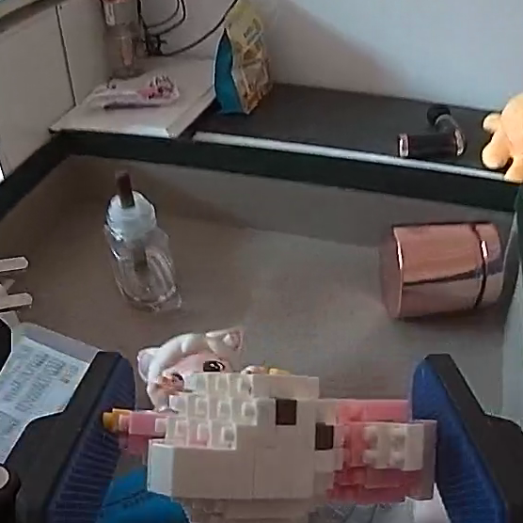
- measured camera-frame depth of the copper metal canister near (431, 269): 0.258 m
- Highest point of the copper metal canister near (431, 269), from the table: 0.039 m
